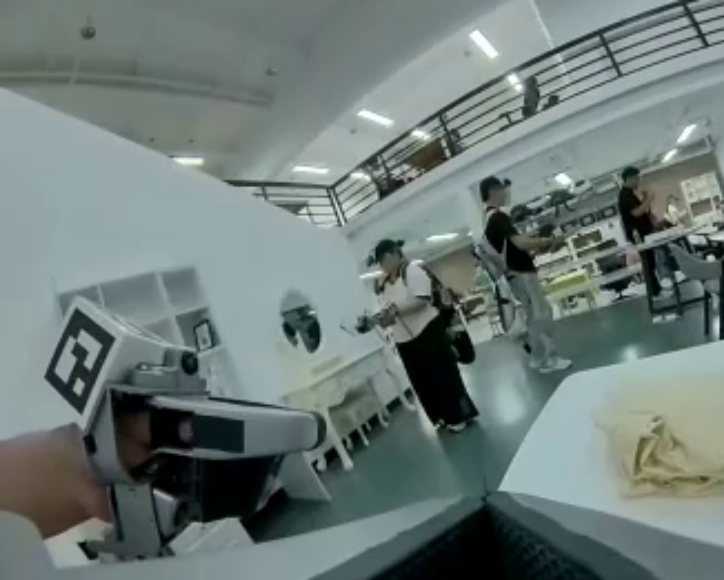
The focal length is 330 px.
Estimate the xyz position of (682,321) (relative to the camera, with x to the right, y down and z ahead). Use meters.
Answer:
(2.814, 0.222, 2.073)

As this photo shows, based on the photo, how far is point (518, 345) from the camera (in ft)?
13.349

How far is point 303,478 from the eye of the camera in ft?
7.689

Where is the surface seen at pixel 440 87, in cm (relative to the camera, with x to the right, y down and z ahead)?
(150.8, -468.5, 714.1)

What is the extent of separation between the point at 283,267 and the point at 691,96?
5.415 meters

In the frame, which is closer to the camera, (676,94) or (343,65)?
(676,94)

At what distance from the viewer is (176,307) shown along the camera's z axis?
2.469 meters

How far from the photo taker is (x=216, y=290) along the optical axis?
279.7 cm

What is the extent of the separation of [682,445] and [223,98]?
314.80 inches

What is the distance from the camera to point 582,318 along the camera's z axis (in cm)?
383.7

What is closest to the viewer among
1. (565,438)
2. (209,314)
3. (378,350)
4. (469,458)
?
(565,438)

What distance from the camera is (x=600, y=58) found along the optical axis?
334.6 cm

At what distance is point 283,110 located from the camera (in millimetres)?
7012

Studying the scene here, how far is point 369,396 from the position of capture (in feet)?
10.843

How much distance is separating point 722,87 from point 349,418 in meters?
6.040

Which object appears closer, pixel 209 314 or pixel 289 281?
pixel 209 314

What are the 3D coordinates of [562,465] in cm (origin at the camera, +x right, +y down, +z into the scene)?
(26.8, 25.2, 37.4)

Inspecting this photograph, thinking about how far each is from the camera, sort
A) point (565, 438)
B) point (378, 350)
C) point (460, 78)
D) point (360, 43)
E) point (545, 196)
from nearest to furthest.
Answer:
point (565, 438) < point (378, 350) < point (545, 196) < point (360, 43) < point (460, 78)

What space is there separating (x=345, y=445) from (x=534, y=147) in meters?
4.399

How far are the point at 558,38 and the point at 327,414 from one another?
18.896 feet

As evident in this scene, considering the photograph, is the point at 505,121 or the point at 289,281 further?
the point at 505,121

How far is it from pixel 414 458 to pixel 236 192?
9.293 ft

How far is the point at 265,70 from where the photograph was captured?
6.131 m
